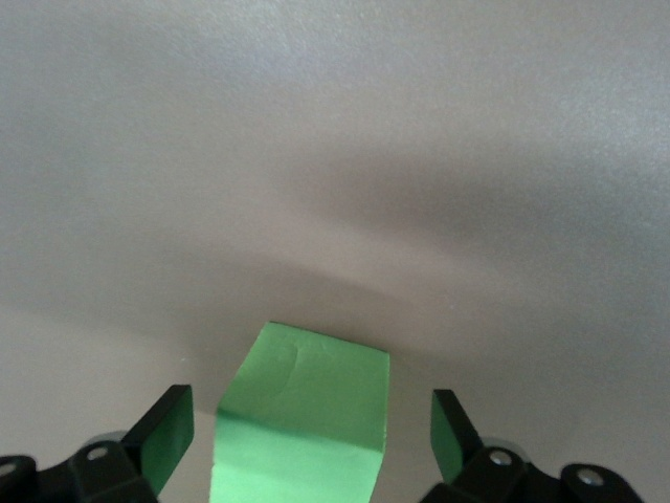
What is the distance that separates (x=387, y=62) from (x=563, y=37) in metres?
0.060

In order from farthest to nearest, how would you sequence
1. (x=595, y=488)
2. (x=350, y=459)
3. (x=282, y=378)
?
(x=282, y=378), (x=350, y=459), (x=595, y=488)

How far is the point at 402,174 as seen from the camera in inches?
6.30

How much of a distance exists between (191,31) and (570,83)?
0.139 m

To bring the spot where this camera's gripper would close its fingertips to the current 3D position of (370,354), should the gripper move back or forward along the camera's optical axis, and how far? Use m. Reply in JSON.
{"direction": "forward", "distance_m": 0.021}

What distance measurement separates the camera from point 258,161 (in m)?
0.166

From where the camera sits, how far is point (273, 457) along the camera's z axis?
0.143m

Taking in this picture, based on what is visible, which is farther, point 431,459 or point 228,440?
point 431,459

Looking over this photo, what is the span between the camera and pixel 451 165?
15.6 cm

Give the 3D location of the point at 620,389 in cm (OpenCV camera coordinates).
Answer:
(12.7, 6.0, 18.1)

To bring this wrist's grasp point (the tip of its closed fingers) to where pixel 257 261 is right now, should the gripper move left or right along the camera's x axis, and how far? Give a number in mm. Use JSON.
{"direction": "left", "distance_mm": 26}

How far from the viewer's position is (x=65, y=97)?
167 mm

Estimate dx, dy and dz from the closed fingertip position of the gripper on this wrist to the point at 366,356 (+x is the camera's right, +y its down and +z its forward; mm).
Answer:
(23, -17, 19)

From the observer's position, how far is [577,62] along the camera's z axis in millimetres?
139

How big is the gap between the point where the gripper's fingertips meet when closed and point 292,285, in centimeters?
5.4

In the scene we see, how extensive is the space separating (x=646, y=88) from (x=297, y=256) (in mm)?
142

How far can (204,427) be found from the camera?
22.3 centimetres

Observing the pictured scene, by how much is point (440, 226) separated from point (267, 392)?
94mm

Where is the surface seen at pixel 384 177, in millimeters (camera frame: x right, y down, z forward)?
(18, -31, 161)

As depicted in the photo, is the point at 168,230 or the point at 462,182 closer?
the point at 462,182

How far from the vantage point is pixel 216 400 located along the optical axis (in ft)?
0.706

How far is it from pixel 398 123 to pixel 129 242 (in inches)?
5.19

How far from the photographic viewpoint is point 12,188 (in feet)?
0.608

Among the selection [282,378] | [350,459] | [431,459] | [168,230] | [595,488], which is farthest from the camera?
[431,459]

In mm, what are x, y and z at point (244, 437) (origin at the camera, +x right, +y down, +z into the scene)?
(-33, 63, 141)

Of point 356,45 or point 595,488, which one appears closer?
point 595,488

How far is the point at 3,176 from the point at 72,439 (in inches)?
6.21
